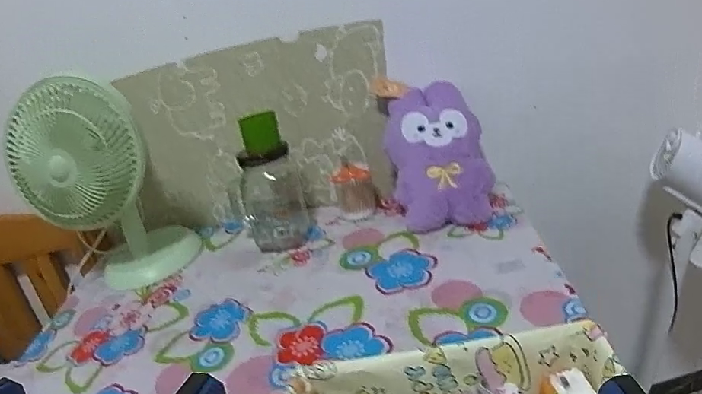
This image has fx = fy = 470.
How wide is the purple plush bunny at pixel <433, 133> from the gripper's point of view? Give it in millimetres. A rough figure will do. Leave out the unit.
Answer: 120
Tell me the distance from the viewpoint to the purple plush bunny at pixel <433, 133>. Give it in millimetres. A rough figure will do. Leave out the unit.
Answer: 623
